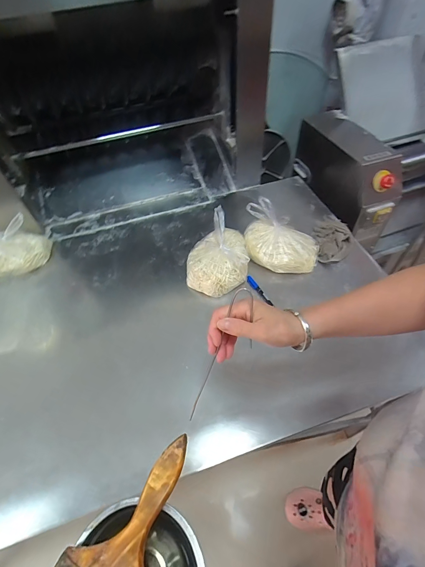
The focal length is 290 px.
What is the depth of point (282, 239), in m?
0.70
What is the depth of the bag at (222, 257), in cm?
75.4
